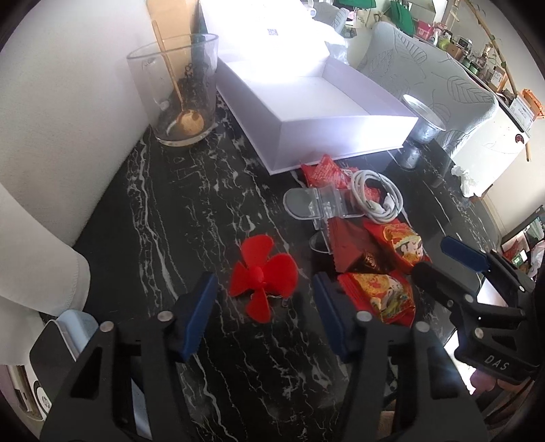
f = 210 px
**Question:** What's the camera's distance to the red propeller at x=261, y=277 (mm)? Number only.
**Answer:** 128

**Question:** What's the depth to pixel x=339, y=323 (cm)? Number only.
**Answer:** 7.1

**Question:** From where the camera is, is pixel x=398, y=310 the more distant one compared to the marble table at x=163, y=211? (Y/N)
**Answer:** N

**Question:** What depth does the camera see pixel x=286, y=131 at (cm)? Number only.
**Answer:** 15.4

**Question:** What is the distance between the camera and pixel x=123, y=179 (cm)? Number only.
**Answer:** 17.6

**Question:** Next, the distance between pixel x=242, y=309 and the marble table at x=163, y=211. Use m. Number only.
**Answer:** 0.103

